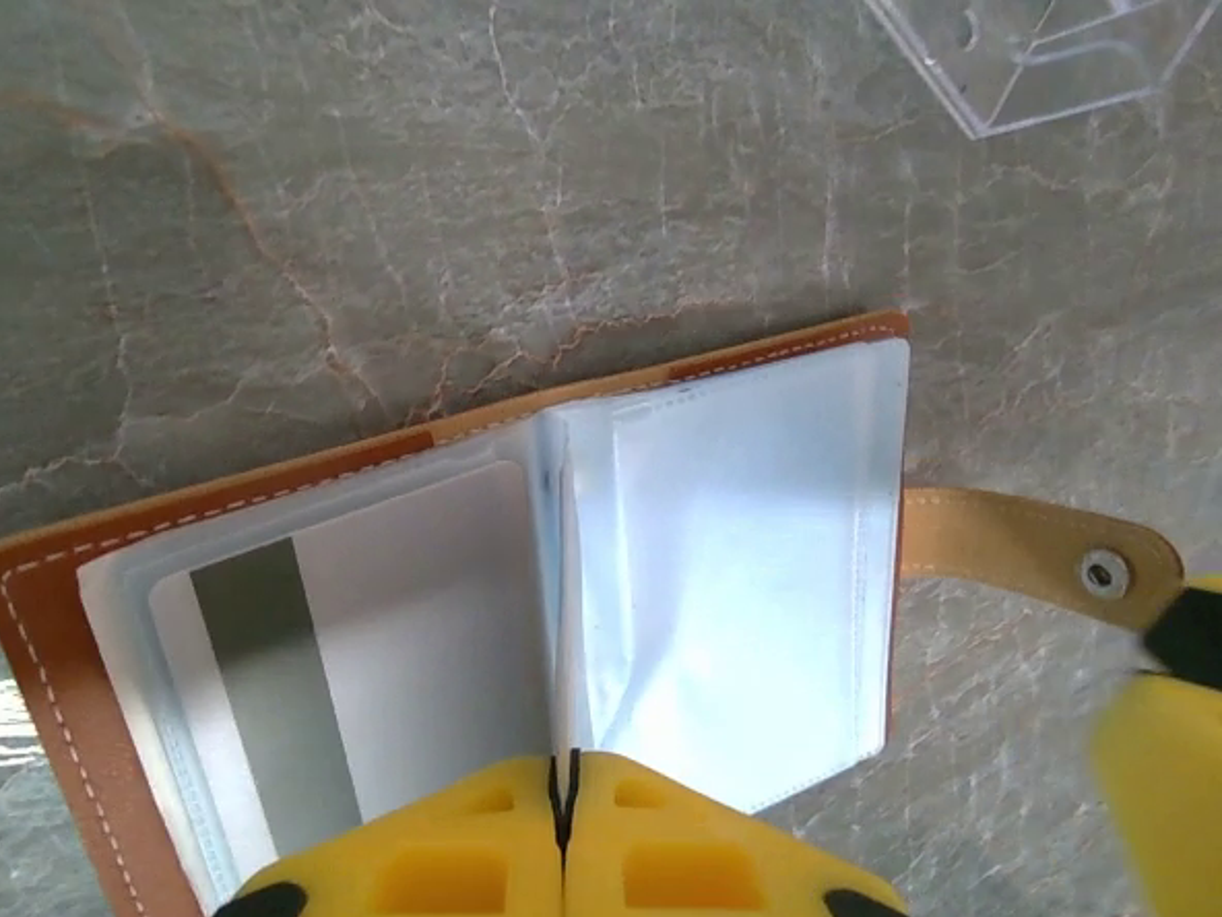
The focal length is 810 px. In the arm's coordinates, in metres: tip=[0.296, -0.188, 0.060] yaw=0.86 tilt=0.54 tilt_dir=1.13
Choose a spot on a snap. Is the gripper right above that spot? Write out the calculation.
Snap: pixel (1105, 575)
Spot straight below the gripper: (447, 666)
Offset right in the image ≈ 0.113 m
Offset up in the image ≈ 0.001 m
Image right, in the arm's axes = (cos(yaw), sin(yaw)) = (cos(0.86), sin(0.86)) = (0.652, 0.758)
Image up, in the arm's axes = (-sin(yaw), cos(yaw)) = (-0.758, 0.652)
Move = offset right * image right + offset up * image up = 0.113 * (0.652, 0.758) + 0.001 * (-0.758, 0.652) = (0.073, 0.086) m
New position = tip + move = (0.296, -0.188) + (0.073, 0.086) = (0.369, -0.102) m
Distance to move = sqrt(0.073^2 + 0.086^2) = 0.113 m
Lined up (within 0.02 m)? 0.113 >= 0.02, so no
